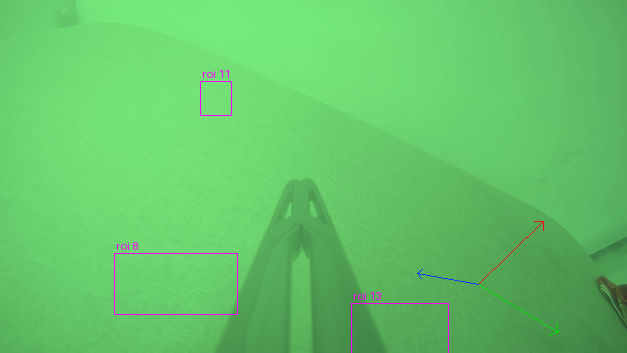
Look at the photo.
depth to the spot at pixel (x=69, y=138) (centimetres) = 18.5
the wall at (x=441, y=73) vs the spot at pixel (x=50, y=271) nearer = spot at pixel (x=50, y=271)
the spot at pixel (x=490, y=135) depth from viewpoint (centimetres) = 64.8
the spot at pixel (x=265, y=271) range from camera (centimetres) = 6.3
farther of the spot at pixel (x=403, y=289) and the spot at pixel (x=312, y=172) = spot at pixel (x=312, y=172)
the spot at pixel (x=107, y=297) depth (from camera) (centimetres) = 13.3
